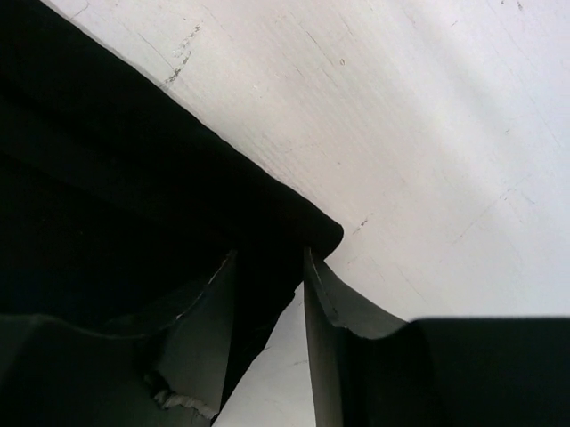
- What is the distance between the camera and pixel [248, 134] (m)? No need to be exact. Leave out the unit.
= 0.15
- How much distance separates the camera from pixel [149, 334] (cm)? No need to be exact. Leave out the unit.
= 6
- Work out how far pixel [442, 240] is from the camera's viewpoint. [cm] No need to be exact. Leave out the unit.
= 18
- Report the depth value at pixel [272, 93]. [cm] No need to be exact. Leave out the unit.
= 15
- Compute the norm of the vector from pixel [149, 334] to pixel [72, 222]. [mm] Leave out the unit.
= 108
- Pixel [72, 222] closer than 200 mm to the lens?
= yes
